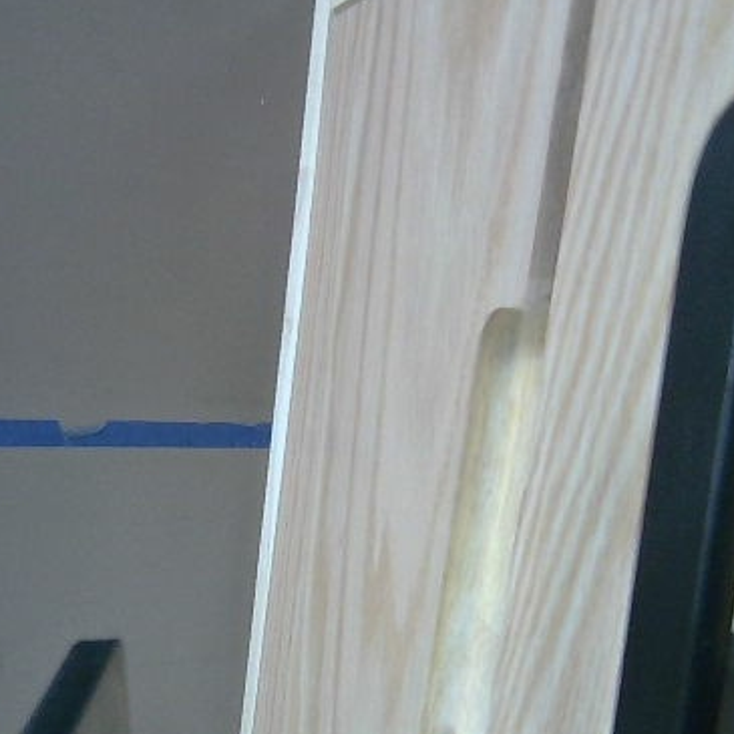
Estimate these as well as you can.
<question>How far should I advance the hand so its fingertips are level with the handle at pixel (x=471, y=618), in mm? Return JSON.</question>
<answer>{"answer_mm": 69}</answer>
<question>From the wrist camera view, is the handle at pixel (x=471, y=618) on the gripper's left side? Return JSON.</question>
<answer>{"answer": false}</answer>
